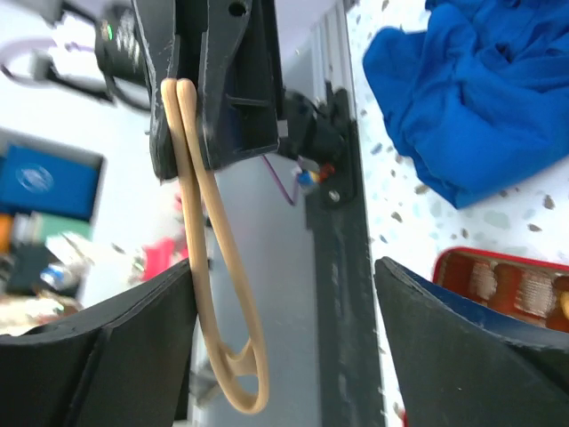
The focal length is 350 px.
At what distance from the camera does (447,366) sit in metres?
0.085

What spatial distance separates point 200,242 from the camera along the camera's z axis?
0.418ft

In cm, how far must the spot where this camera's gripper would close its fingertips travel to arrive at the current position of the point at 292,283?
45.1

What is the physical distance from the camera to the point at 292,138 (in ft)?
1.536

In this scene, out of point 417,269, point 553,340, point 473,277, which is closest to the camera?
point 553,340

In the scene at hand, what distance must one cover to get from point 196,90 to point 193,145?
0.087 feet

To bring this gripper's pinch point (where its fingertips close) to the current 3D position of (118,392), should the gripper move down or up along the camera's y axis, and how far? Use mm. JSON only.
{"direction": "down", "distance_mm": 22}

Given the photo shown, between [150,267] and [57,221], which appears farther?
[57,221]

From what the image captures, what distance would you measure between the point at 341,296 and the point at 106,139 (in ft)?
8.002

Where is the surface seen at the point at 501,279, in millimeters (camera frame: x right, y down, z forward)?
(185, 53, 304)

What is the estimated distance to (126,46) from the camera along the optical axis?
0.802ft

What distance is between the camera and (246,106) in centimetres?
16.1

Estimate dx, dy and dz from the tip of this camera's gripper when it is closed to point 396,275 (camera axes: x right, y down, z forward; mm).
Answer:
(39, 3, -22)

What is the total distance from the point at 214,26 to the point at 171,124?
2.25 inches

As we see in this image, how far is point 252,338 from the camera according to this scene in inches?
5.55

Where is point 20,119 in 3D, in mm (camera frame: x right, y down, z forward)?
(-1708, -626, 2179)

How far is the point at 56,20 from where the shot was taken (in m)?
0.368

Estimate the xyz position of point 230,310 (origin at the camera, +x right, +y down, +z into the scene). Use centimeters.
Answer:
(-13.2, 20.0, 76.1)

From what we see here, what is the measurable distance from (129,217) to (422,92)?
2356 millimetres

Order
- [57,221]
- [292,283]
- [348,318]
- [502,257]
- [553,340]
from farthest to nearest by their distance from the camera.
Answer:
[57,221] > [292,283] > [348,318] > [502,257] > [553,340]

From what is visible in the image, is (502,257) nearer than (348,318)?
Yes

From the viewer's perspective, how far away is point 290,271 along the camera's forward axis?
1.985ft

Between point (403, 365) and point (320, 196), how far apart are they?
455 mm

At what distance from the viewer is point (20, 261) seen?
192.5cm

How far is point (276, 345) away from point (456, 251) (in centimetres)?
38.3

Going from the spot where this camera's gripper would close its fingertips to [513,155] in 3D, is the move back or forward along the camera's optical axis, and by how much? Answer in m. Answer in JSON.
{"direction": "forward", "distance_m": 0.126}

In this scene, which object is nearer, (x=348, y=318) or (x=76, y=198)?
(x=348, y=318)
